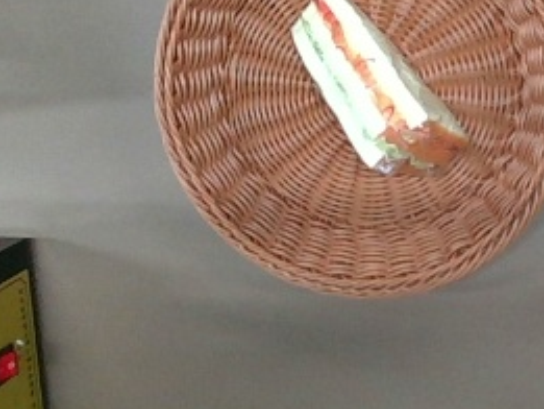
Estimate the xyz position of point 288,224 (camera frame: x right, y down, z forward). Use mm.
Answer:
(14, 15, 620)

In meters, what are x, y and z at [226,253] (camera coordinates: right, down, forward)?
(-0.034, 0.039, 0.664)

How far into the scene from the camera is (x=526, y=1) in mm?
524

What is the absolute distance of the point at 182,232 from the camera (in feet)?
2.192

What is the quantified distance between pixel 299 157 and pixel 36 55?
21.7cm

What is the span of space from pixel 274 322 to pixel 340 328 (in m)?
0.054

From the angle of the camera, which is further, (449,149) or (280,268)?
(280,268)

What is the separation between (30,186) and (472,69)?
361 millimetres

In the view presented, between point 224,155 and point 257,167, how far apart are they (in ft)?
0.088

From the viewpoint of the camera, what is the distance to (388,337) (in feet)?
2.124

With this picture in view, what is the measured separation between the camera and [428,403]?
2.142 feet

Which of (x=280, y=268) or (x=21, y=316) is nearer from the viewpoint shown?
(x=280, y=268)

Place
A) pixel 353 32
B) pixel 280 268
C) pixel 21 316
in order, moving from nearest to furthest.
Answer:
pixel 353 32 → pixel 280 268 → pixel 21 316

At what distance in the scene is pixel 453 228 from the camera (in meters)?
0.584

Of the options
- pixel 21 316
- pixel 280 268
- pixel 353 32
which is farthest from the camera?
pixel 21 316

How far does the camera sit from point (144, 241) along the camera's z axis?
677mm

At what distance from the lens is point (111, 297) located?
0.696 metres

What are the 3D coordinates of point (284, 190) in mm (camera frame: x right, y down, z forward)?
(11, -10, 627)

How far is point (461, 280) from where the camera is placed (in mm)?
622

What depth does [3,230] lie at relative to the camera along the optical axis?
27.71 inches

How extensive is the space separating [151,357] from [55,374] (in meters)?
0.085

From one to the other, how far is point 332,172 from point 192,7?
0.154m

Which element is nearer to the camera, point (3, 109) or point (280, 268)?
point (280, 268)
